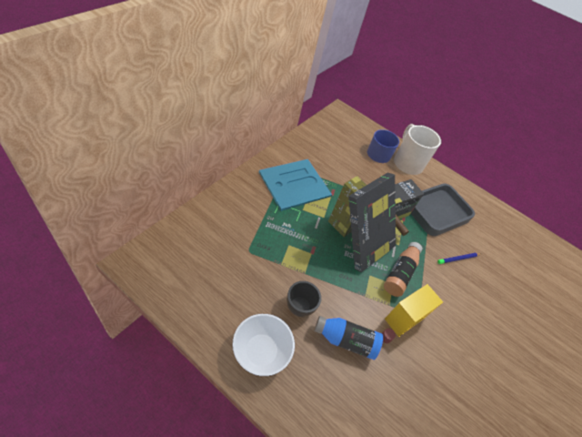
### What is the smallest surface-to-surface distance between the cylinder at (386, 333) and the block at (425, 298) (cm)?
1.3 cm

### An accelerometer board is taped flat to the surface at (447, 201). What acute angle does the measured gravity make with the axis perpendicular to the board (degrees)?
1 deg

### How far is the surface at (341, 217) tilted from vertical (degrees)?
0 deg

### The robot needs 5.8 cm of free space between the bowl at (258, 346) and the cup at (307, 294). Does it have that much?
no

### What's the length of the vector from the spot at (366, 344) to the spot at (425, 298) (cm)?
14.9 cm

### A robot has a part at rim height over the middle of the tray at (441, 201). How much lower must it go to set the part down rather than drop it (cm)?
2.0 cm

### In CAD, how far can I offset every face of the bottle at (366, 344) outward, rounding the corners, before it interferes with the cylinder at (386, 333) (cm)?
1.1 cm

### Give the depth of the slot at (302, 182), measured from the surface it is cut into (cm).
0.5 cm

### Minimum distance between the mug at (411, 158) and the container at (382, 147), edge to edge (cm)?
0.9 cm

